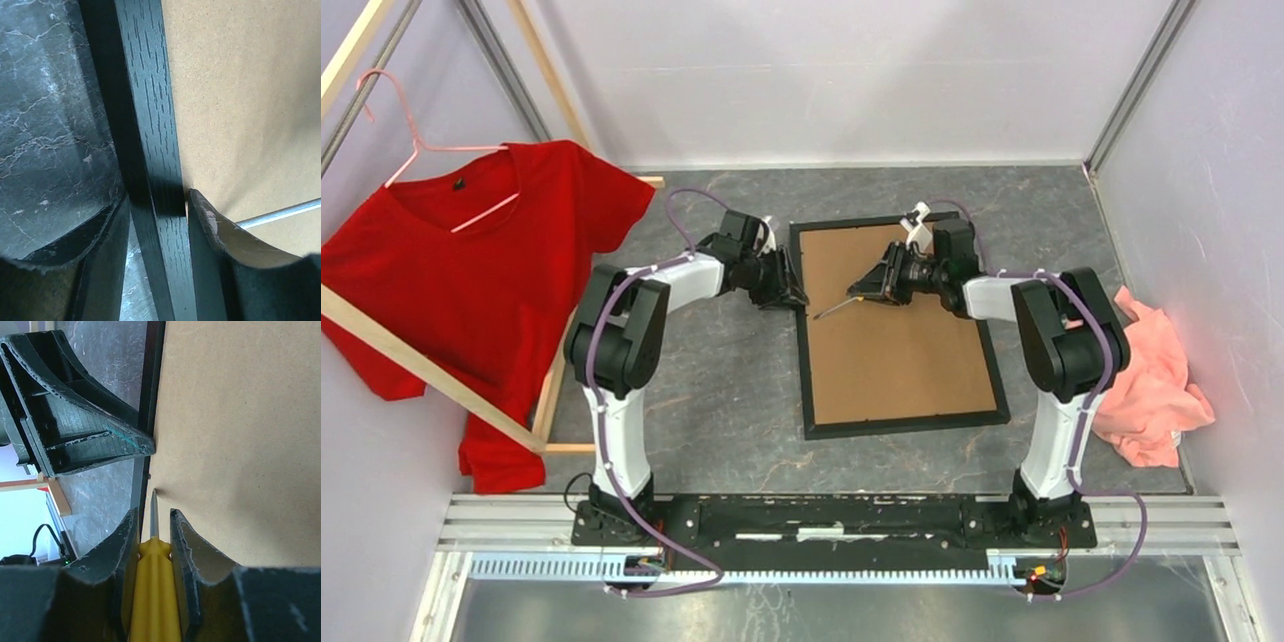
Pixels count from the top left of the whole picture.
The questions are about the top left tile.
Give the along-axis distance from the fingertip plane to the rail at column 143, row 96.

~1.2 centimetres

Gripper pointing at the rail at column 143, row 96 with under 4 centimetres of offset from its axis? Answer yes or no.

no

